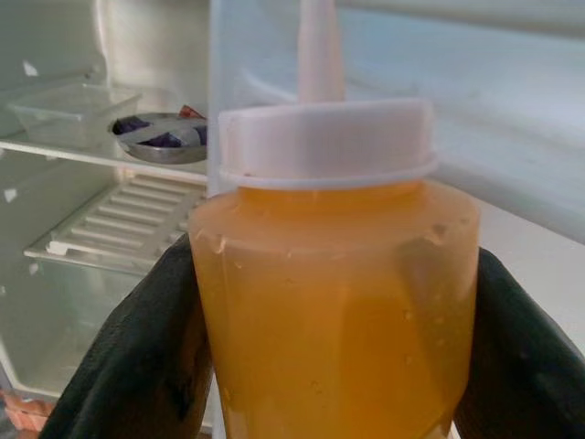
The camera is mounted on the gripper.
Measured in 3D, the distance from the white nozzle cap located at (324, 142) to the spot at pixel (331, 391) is 4 centimetres.
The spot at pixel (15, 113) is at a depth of 47 centimetres.
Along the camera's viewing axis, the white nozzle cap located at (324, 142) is 6 centimetres out.
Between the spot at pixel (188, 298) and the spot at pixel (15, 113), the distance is 54 centimetres.
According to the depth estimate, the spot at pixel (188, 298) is 6 centimetres from the camera.
